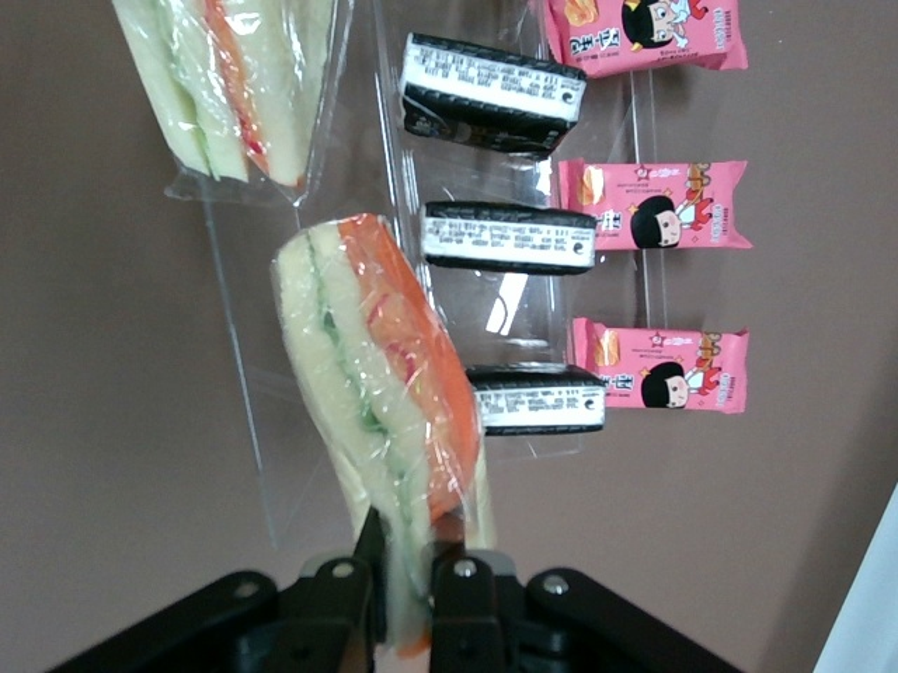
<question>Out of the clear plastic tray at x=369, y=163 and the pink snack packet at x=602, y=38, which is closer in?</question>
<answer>The pink snack packet.</answer>
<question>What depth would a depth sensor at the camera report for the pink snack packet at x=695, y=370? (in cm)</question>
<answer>About 32.2 cm.</answer>
